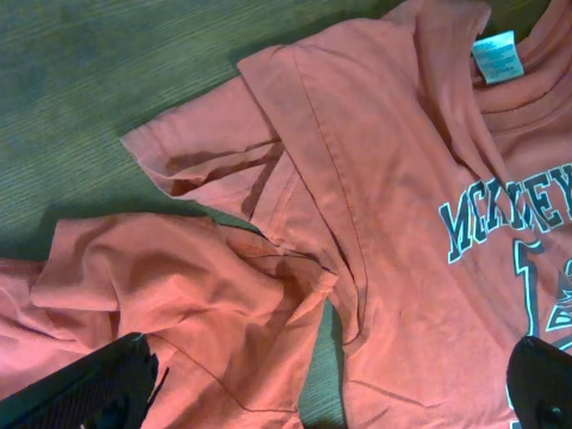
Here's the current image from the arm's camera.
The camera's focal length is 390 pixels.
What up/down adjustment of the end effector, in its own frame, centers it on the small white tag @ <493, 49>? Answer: 6.3 centimeters up.
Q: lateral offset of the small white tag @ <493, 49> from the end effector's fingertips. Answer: 12.4 centimeters to the right.
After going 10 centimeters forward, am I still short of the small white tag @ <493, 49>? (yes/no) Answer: Yes.
